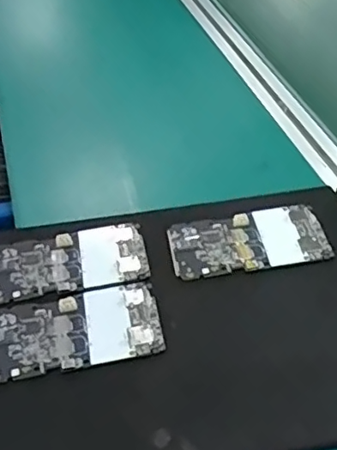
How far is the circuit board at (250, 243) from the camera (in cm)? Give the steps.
Opposite edges: (171, 255), (324, 230)
Physical span ≈ 13.3 cm
Apparent span = √((324 − 171)² + (255 − 230)²) = 155 px
Focal length ≈ 590 px
Depth = focal length × physical span / apparent span = 590 × 13.3 / 155 = 50.6 cm
